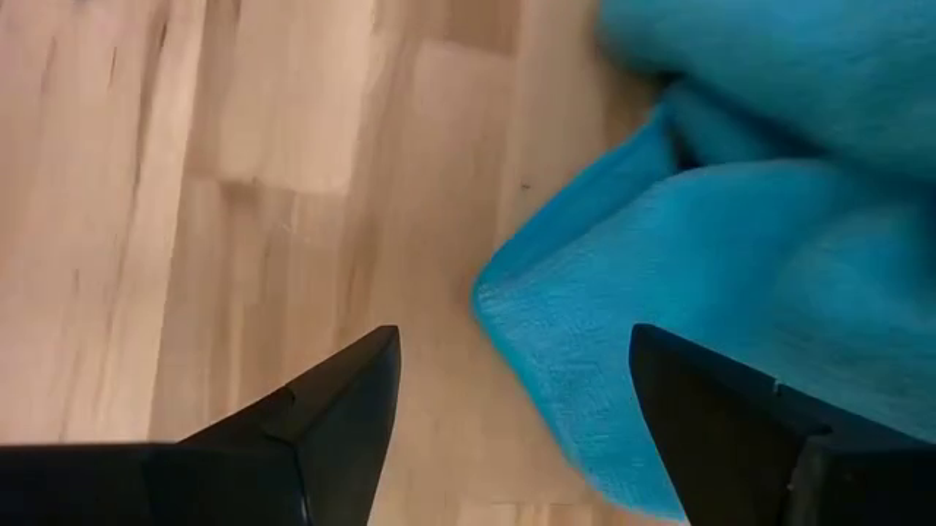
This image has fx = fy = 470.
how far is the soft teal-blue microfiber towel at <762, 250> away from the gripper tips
Approximately 7.9 cm
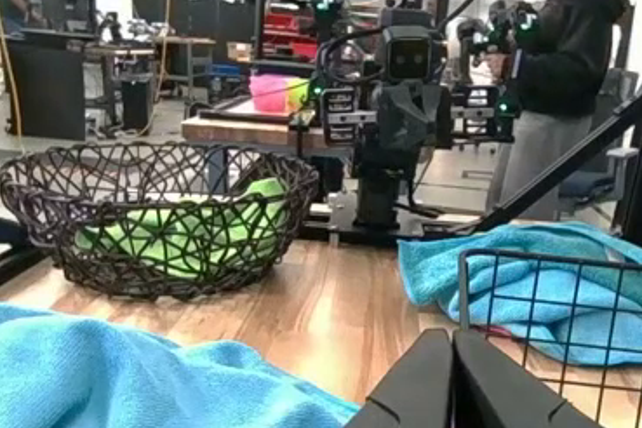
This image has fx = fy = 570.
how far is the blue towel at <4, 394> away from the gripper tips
Approximately 28.6 cm
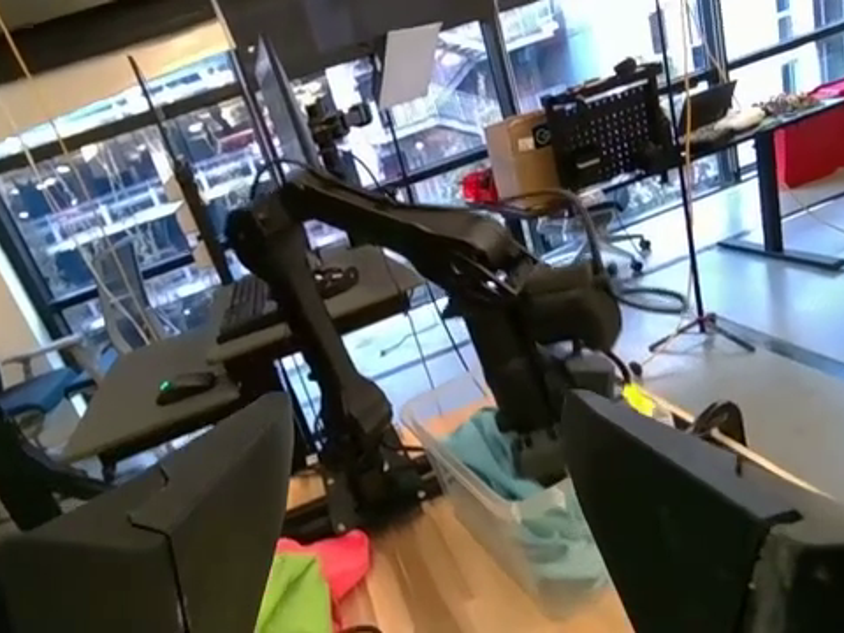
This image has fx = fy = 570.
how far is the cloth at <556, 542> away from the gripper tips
Approximately 44.6 cm
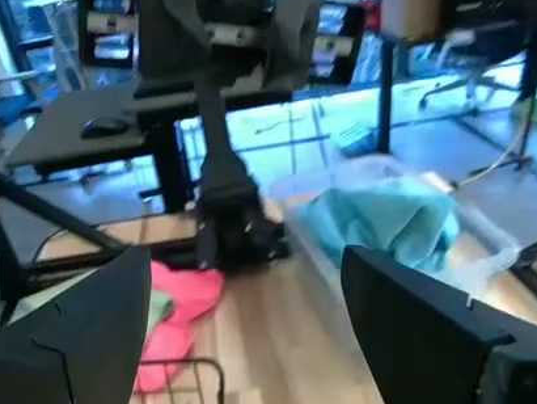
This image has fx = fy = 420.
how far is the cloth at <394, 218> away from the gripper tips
Approximately 36.8 cm
